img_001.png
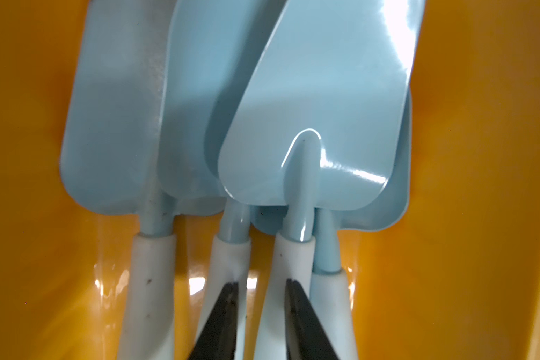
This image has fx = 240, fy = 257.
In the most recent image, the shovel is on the left.
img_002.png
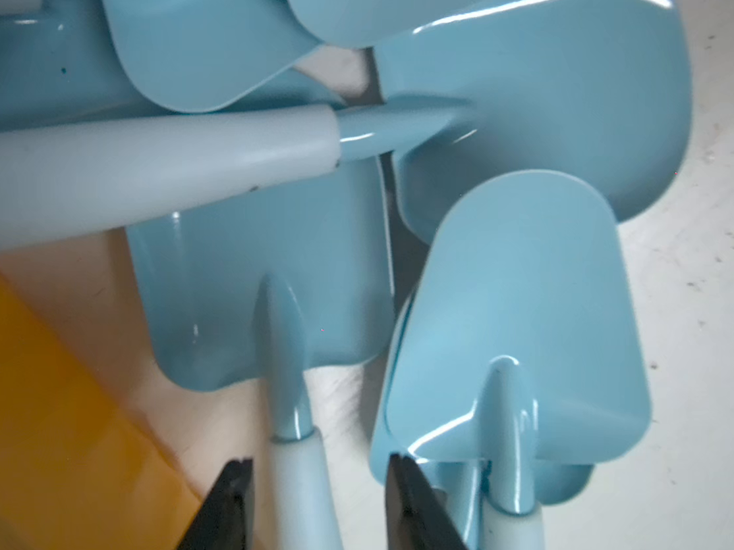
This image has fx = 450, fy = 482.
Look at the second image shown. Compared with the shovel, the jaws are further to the left in the image.
